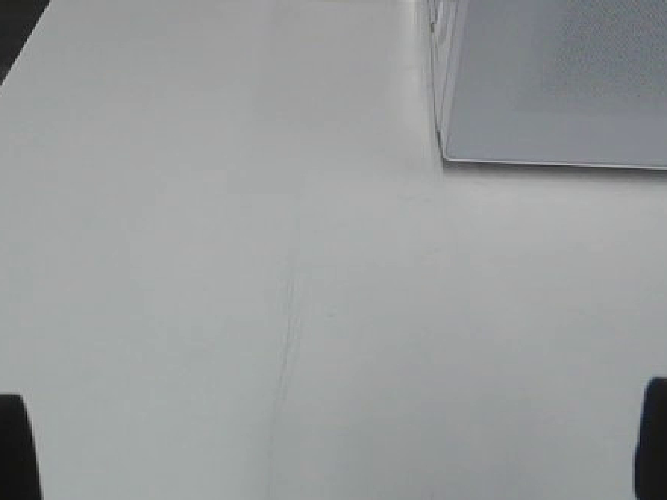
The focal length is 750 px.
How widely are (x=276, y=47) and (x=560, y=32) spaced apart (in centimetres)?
29.4

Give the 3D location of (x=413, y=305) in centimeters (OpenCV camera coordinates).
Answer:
(5.0, 3.5, 47.0)

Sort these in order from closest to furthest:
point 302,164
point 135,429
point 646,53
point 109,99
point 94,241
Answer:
point 135,429
point 646,53
point 94,241
point 302,164
point 109,99

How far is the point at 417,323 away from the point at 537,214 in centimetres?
12.9

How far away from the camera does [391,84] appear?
63.4 centimetres

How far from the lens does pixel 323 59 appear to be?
0.661 meters

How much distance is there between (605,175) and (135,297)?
13.49 inches

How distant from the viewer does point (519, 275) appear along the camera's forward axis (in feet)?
1.590

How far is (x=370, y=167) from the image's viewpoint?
56.1 centimetres

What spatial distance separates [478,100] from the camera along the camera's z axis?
49.6 centimetres

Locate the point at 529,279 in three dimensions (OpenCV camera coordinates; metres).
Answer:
(0.127, 0.019, 0.482)

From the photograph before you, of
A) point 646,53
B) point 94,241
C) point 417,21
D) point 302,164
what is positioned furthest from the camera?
point 417,21

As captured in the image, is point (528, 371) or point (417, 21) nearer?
point (528, 371)

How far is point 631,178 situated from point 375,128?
195 millimetres

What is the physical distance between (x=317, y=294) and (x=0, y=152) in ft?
0.931

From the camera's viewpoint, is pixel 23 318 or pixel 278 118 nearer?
pixel 23 318

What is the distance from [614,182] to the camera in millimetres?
542

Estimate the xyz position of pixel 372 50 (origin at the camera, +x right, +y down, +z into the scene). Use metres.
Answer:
(0.035, -0.178, 0.671)

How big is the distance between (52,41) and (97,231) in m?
0.260

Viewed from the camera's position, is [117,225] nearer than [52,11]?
Yes

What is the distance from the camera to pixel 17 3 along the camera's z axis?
252.1 centimetres

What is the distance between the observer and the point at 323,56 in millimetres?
664

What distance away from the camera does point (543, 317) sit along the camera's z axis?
46.1 cm
